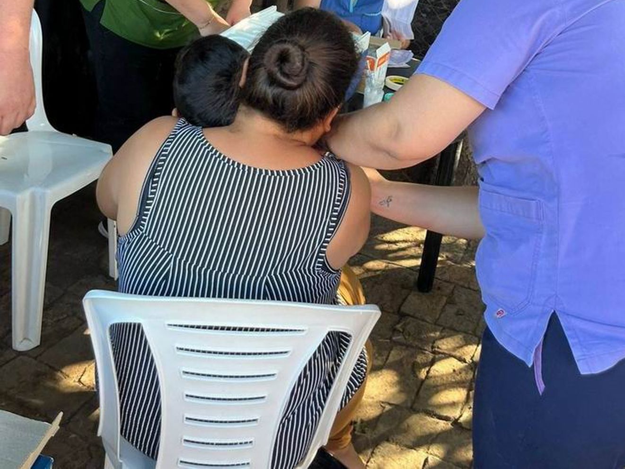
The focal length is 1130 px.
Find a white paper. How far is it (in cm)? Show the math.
Location: (252, 27)
Edge pixels: (230, 39), (277, 10)
Size in pixels = √((277 − 230)² + (39 − 10)²) = 55 px
Actual size ≈ 15.7 cm
Depth = focal length × actual size ÷ size in pixels = 1130 × 15.7 ÷ 55 = 322.6 cm
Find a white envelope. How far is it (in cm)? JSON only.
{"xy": [399, 13], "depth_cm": 436.3}
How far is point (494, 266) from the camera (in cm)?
227.9
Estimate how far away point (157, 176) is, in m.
2.439
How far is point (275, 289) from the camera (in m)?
2.458
